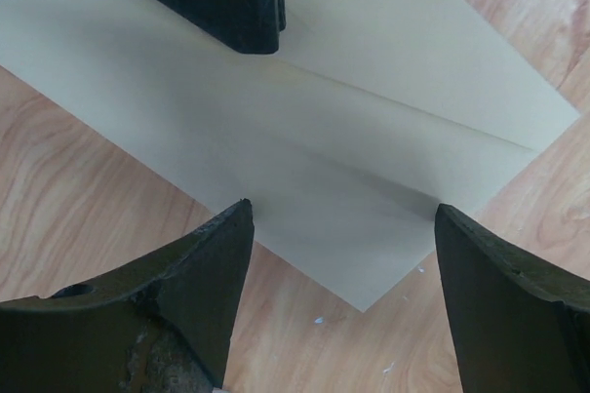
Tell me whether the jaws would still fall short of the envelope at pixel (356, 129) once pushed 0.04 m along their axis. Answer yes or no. No
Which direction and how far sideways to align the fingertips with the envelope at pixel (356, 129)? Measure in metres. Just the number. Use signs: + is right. +0.004
